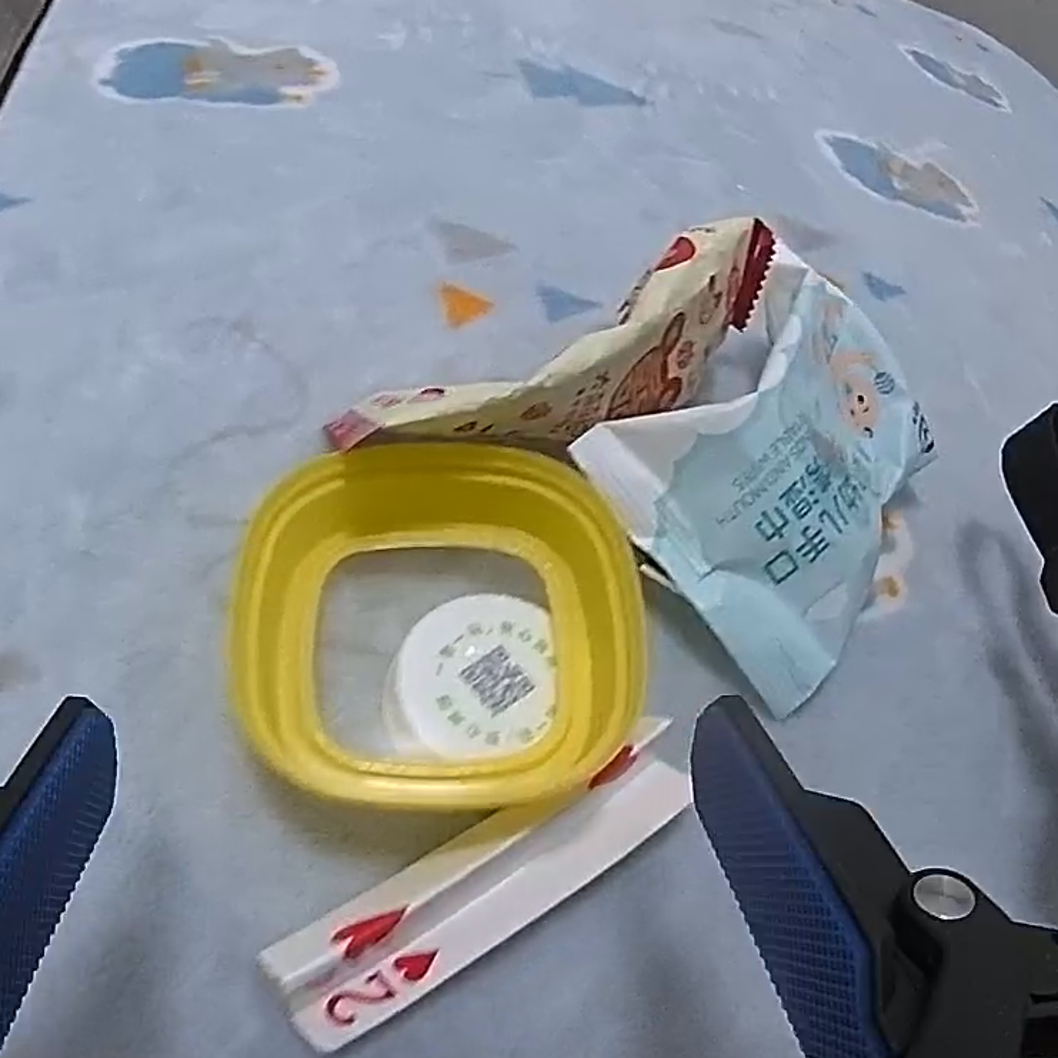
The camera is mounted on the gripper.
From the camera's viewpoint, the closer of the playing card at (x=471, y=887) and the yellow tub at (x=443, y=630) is the playing card.
